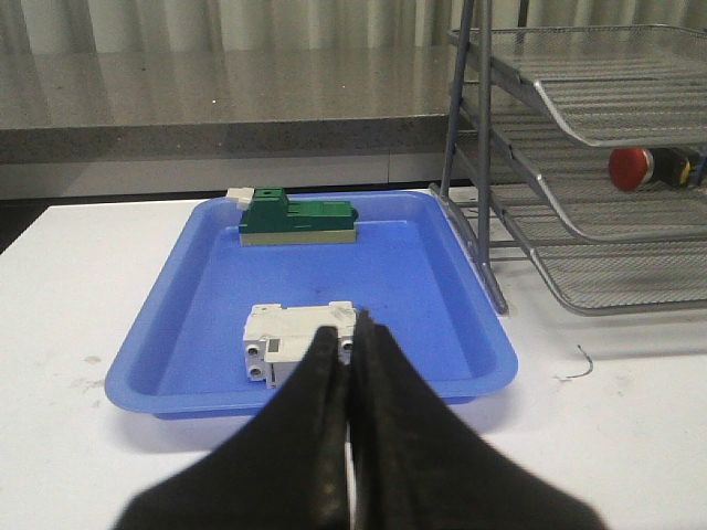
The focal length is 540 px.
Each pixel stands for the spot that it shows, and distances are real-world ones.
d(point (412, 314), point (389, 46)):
93.6 cm
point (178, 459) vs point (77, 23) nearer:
Point (178, 459)
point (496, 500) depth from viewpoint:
6.0 cm
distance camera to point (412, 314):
43.9 cm
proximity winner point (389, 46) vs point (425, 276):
Point (425, 276)
